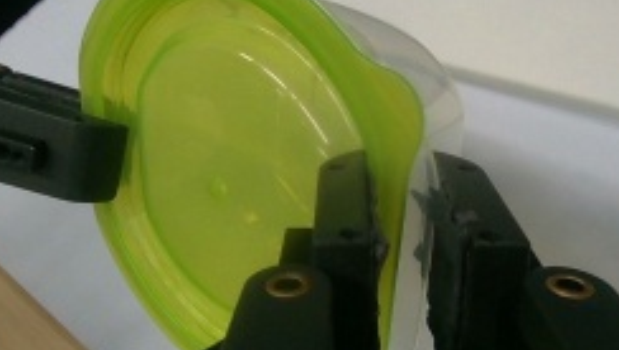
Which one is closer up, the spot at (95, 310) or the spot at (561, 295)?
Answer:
the spot at (561, 295)
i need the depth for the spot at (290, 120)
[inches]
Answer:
5.0 inches
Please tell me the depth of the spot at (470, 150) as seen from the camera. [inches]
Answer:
10.7 inches
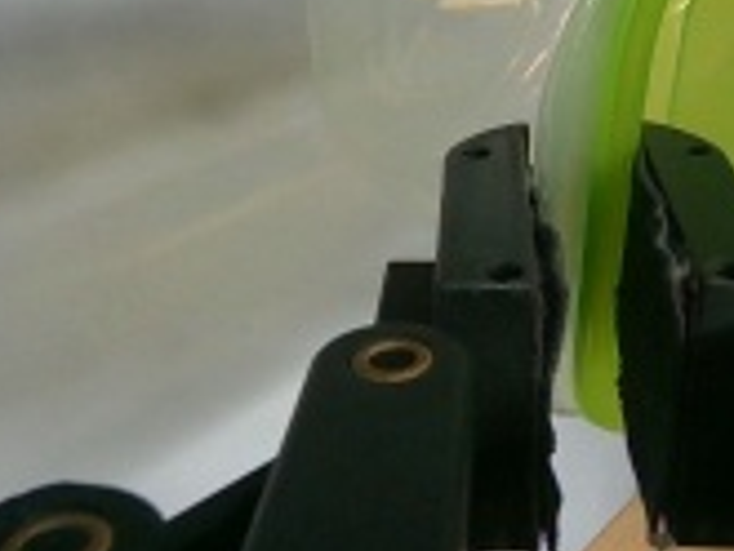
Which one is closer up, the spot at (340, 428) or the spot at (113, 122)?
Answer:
the spot at (340, 428)
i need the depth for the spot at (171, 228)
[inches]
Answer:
9.1 inches
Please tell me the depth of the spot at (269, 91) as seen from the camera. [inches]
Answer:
10.1 inches
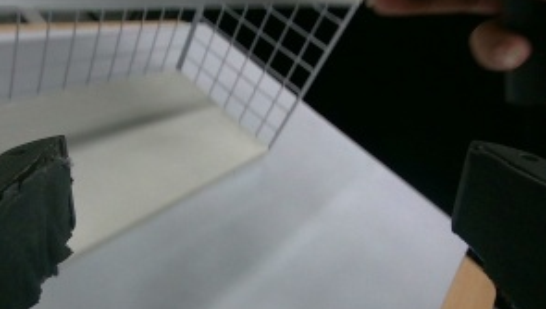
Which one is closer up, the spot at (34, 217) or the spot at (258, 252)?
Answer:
the spot at (34, 217)
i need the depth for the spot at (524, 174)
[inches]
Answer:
3.2 inches
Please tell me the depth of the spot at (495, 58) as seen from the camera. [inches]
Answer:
6.9 inches
